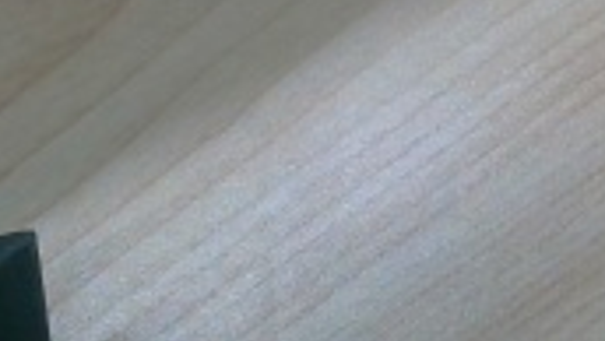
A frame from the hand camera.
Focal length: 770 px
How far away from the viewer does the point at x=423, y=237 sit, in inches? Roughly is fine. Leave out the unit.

5

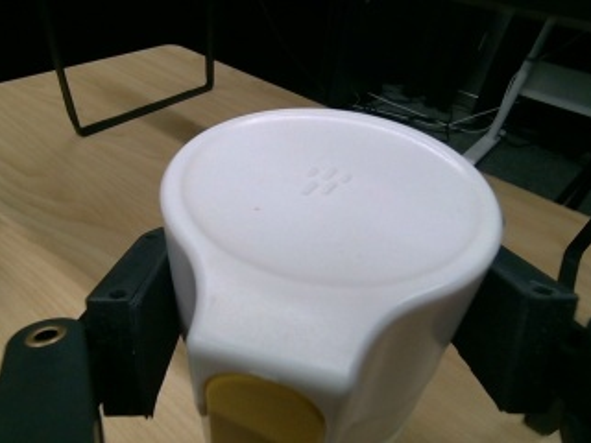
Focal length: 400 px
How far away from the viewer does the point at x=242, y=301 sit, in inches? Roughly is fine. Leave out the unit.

2

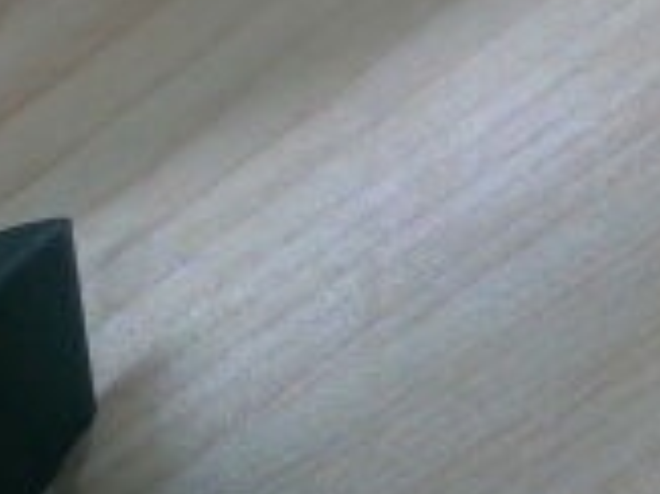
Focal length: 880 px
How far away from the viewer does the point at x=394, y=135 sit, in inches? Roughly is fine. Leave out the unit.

5

